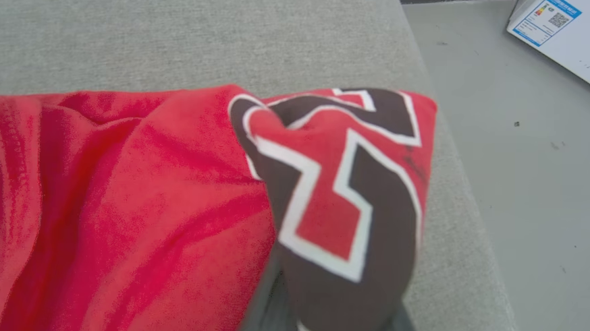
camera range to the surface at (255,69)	199 millimeters
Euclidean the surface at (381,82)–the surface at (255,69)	80 millimeters
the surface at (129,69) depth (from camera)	187 millimeters
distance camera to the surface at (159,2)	205 millimeters
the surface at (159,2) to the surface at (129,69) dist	50 millimeters
